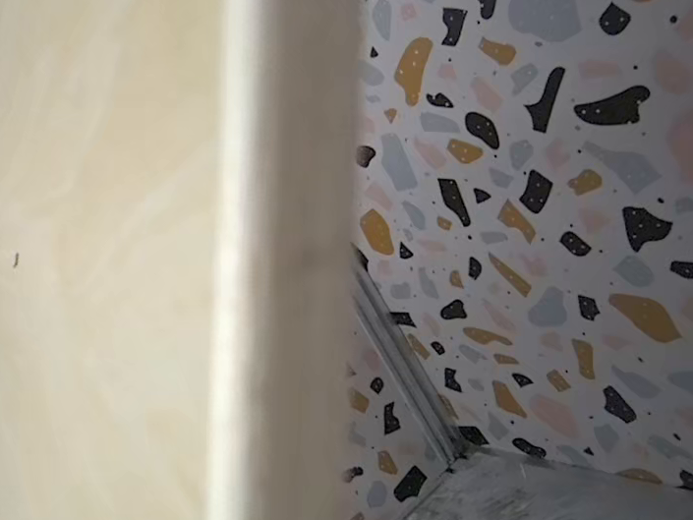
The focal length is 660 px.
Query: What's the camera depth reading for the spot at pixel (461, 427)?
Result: 104.5 cm
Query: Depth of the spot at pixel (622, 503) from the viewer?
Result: 80.4 cm
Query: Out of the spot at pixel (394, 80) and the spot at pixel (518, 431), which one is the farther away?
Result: the spot at pixel (518, 431)
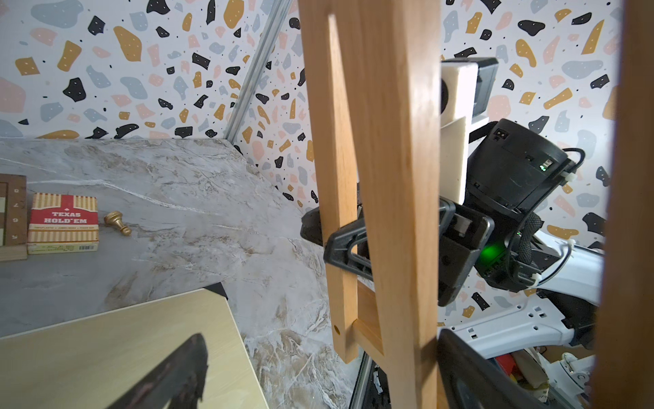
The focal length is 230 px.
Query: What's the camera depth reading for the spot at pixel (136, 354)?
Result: 28.8 cm
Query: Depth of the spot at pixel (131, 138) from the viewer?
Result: 56.5 cm
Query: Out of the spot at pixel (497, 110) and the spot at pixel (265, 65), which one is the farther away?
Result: the spot at pixel (265, 65)
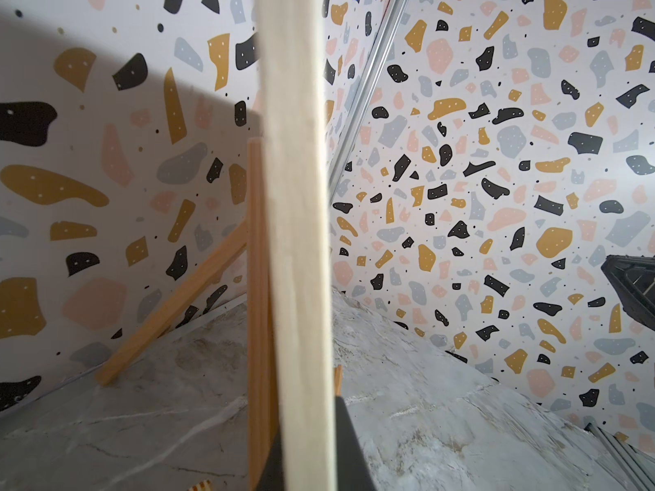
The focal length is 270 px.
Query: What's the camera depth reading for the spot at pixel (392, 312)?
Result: 69.0 cm
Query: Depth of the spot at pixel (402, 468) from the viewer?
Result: 30.0 cm
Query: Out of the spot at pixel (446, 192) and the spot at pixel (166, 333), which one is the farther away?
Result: the spot at pixel (446, 192)
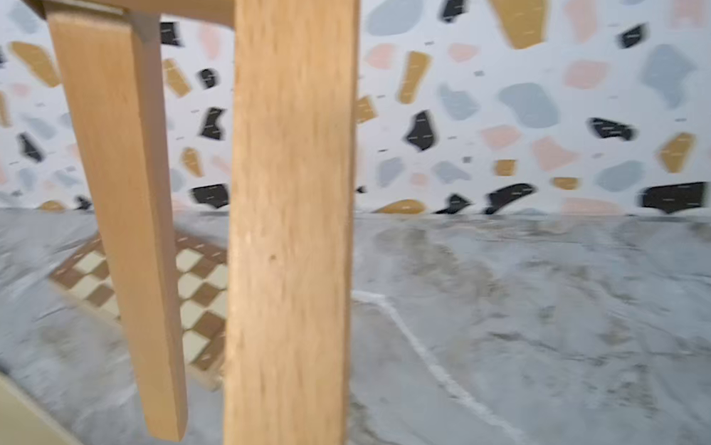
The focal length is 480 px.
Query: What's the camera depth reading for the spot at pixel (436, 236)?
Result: 52.1 cm
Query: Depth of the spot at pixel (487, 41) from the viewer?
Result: 46.6 cm
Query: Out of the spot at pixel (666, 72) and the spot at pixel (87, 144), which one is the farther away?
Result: the spot at pixel (666, 72)
